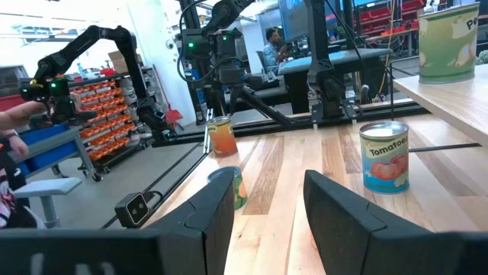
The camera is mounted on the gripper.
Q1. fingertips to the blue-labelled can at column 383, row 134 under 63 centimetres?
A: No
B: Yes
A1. B

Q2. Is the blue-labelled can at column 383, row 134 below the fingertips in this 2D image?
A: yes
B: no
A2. B

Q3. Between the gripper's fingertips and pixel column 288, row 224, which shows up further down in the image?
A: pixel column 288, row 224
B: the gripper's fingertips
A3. A

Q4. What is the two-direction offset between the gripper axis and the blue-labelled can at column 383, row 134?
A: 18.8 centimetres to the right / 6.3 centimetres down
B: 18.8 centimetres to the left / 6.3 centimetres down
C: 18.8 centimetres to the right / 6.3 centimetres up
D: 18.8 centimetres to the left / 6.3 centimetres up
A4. A

